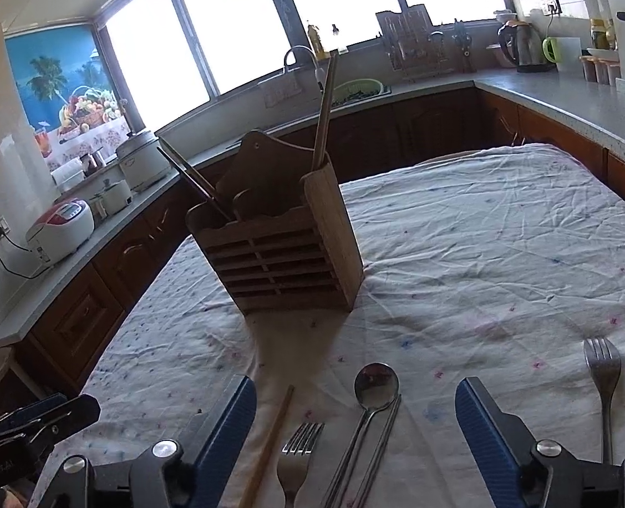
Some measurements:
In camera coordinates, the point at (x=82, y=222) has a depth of 1209 mm.
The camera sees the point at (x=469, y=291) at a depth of 293 mm.
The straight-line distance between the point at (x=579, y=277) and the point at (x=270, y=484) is 319 mm.
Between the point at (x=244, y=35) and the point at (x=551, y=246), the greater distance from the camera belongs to the point at (x=244, y=35).
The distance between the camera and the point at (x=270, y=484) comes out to 205 mm.
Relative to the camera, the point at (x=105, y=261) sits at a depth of 1143 mm.
